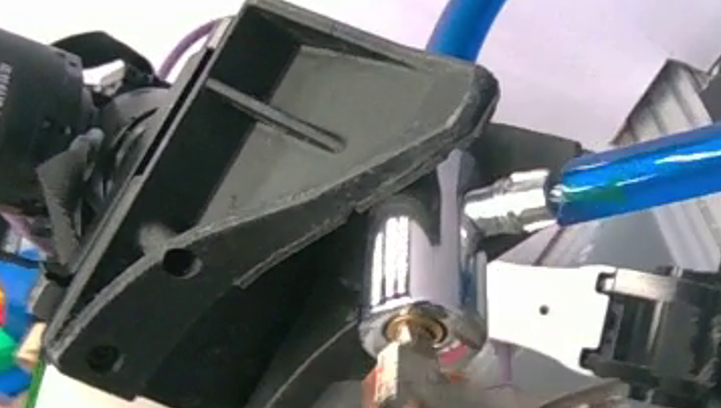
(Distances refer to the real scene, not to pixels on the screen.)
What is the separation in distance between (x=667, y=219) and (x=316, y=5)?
1.114 feet

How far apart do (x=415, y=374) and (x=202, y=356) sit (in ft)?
0.303

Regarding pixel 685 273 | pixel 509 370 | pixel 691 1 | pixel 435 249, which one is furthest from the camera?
pixel 509 370

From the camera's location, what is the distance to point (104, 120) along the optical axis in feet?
0.977

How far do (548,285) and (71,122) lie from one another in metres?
0.324

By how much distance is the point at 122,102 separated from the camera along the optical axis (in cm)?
30.9

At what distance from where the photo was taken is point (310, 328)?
22.6cm

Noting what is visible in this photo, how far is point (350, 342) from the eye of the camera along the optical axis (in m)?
0.216

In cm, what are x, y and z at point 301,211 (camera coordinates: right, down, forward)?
(-1.2, 0.2, 18.1)

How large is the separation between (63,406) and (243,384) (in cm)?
4.8

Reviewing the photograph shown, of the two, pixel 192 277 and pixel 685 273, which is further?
pixel 685 273

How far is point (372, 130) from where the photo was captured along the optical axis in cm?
17.7

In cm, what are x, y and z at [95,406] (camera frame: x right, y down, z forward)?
(-7.0, 5.5, 23.6)

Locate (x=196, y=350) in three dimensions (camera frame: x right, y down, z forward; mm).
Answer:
(-42, 38, 228)

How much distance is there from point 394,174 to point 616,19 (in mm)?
635

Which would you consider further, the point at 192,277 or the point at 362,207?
the point at 192,277

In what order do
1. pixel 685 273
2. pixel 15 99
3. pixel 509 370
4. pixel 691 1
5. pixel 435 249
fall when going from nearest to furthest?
pixel 435 249
pixel 15 99
pixel 685 273
pixel 691 1
pixel 509 370

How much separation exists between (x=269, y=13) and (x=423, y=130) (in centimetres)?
6.5

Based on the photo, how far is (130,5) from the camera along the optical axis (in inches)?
28.21

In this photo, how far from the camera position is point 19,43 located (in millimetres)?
273

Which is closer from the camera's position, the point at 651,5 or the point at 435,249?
the point at 435,249

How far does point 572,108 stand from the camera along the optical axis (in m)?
0.806

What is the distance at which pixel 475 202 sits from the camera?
17.8 cm
